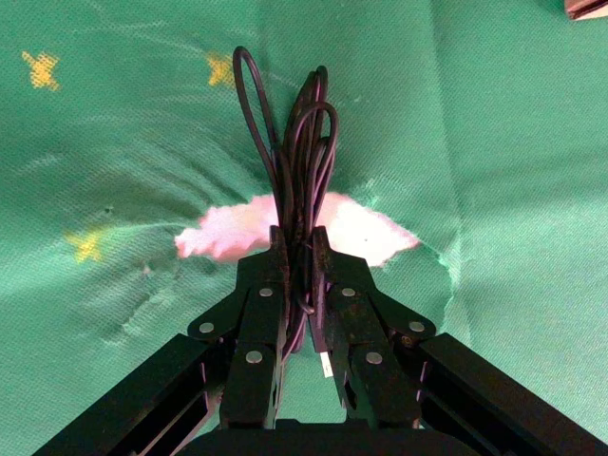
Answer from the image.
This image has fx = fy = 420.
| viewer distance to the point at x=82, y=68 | 14 centimetres. |
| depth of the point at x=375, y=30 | 17 centimetres. |
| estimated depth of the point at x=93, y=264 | 15 centimetres. |
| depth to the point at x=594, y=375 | 21 centimetres. |
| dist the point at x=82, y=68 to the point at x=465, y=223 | 17 centimetres. |
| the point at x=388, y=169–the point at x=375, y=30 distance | 6 centimetres. |
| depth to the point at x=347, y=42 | 17 centimetres. |
